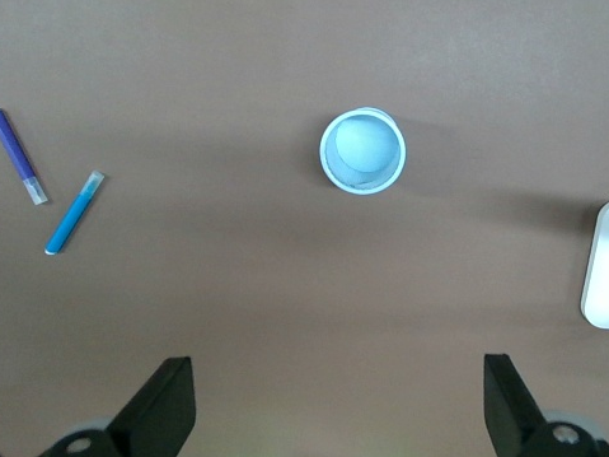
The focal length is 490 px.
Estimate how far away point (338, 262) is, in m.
0.644
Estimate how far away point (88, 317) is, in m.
0.675
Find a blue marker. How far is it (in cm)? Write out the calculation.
Pixel: (79, 206)
Edge pixels: (49, 253), (100, 172)
Apparent size = √((100 − 49)² + (253 − 172)²) = 96 px
True size ≈ 13.0 cm
Depth = focal length × true size / apparent size = 490 × 13.0 / 96 = 66.4 cm
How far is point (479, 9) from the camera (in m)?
0.576
